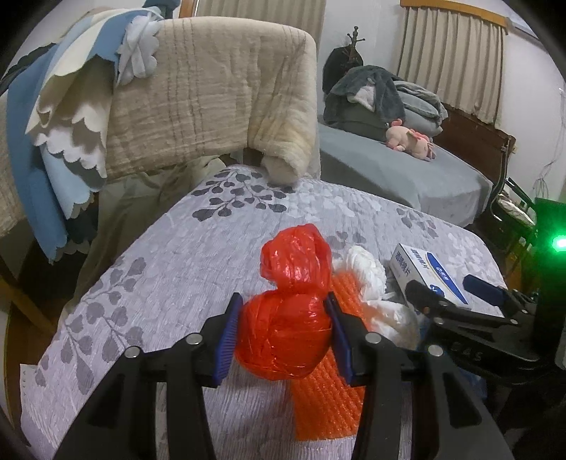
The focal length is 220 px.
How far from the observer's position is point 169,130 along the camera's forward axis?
282mm

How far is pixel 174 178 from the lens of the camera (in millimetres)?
1337

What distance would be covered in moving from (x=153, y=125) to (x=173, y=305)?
0.281 meters

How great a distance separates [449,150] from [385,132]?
55.52 inches

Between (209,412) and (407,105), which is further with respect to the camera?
(407,105)

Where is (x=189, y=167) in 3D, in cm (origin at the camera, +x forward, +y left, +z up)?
(149.1, 71.6, 57.0)

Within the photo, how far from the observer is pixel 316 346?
0.311 ft

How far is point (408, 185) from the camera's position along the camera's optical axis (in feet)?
1.894

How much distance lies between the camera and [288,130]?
314 millimetres

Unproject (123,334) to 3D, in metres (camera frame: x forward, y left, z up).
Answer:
(0.133, 0.134, -0.079)

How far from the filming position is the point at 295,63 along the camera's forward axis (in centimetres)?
28.7

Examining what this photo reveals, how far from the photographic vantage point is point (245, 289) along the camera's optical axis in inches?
7.56

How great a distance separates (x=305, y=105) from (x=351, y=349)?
1.149ft

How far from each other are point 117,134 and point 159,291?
0.886 feet

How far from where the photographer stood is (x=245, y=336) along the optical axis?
101 millimetres

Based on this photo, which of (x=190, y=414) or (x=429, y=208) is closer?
(x=190, y=414)

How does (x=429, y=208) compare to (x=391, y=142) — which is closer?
(x=429, y=208)

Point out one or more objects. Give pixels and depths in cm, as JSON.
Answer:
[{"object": "table", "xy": [170, 269], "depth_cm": 19.5}, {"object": "red plastic bag", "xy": [283, 340], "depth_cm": 9.5}]
